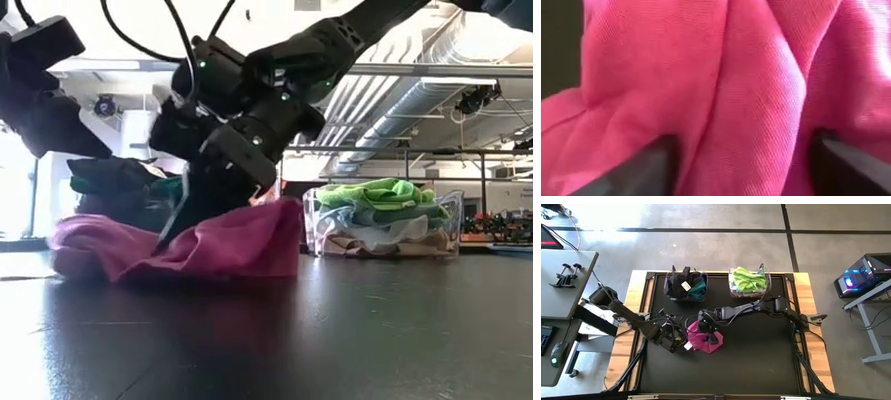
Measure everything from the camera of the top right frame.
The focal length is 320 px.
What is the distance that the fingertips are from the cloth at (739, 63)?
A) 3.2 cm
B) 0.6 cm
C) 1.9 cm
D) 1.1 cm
A
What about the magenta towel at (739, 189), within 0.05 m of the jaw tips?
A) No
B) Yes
B
